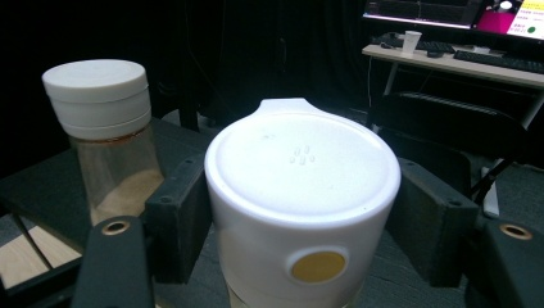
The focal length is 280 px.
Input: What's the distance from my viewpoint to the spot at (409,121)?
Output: 93.6 centimeters
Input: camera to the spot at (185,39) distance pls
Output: 145.0 centimeters
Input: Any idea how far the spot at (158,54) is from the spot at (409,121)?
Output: 138.0 centimeters
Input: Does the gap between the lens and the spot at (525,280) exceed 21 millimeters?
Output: yes
